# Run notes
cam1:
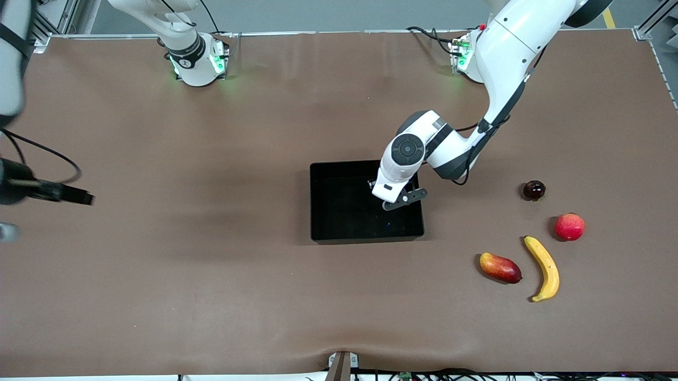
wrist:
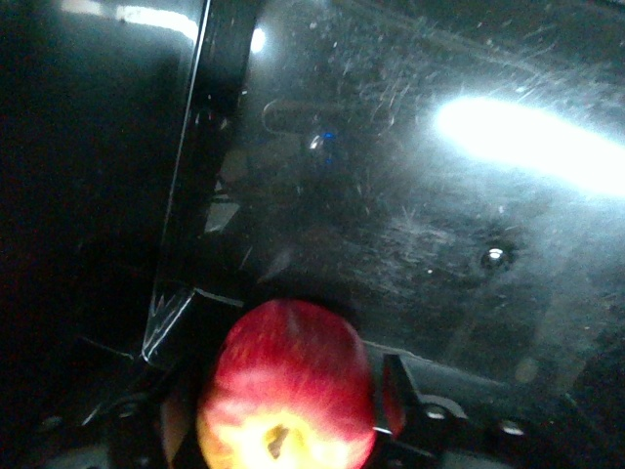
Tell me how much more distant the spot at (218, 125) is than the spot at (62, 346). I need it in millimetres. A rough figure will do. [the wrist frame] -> 36
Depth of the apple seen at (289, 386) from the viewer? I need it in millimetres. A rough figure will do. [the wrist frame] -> 124
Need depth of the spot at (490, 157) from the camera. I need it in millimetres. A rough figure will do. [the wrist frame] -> 158
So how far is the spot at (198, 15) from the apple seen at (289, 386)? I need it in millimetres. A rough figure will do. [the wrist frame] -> 143
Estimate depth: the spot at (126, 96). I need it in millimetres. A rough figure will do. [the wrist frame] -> 118
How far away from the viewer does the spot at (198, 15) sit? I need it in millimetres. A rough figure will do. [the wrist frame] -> 147
